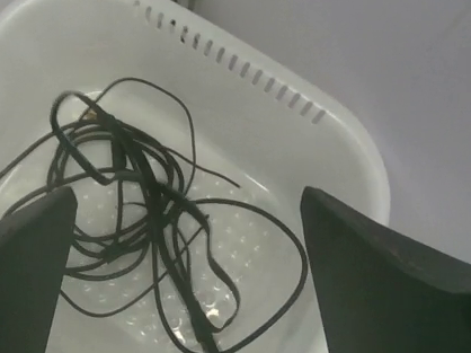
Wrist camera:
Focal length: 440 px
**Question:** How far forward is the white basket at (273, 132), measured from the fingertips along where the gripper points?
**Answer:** 0.187 meters

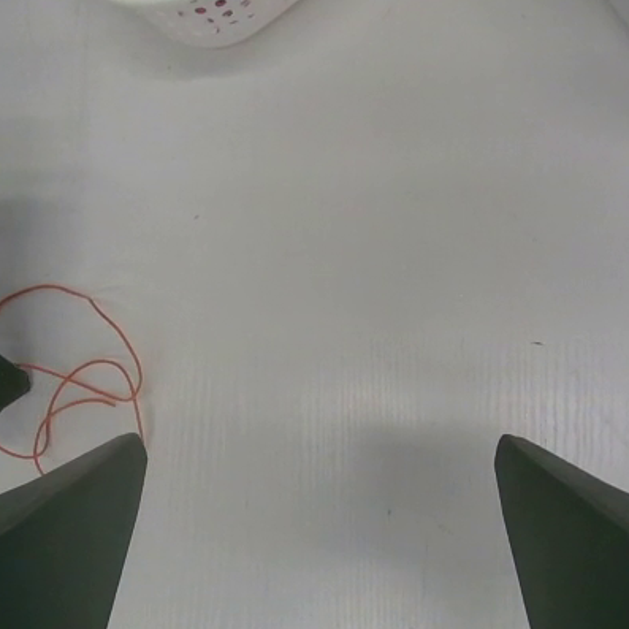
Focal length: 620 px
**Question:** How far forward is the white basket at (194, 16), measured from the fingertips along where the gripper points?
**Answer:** 0.280 meters

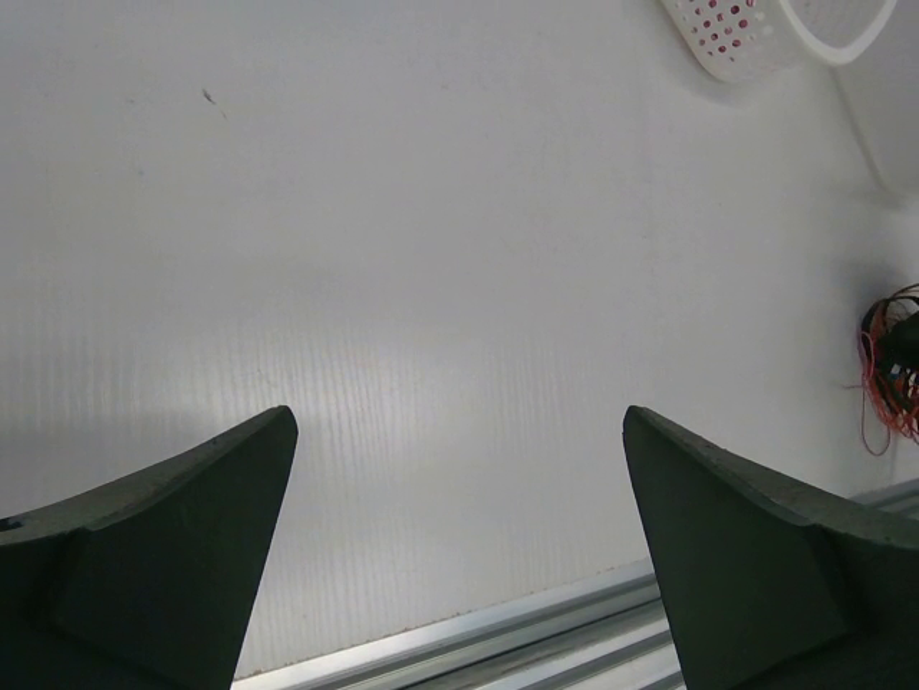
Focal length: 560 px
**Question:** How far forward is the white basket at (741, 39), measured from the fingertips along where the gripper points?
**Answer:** 0.353 meters

